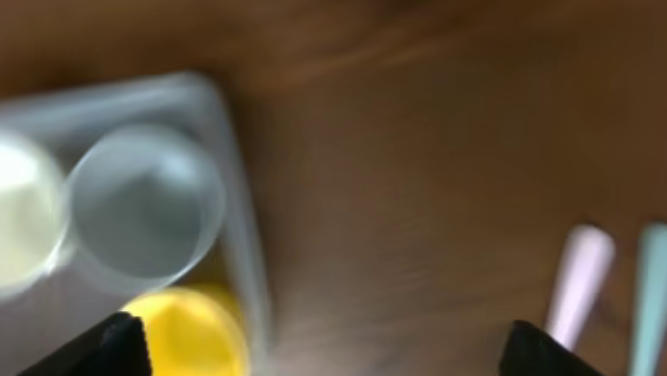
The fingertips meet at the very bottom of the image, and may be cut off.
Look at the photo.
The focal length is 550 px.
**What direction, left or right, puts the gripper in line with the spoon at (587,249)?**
right

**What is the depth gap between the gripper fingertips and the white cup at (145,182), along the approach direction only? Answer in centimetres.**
19.6

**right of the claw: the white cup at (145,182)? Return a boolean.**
false

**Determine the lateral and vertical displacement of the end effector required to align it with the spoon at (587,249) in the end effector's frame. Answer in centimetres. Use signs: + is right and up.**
(17.0, -12.3)

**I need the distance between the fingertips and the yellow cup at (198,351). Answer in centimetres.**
25.8

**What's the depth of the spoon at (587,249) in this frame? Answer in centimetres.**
34.7

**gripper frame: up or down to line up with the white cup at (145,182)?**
down

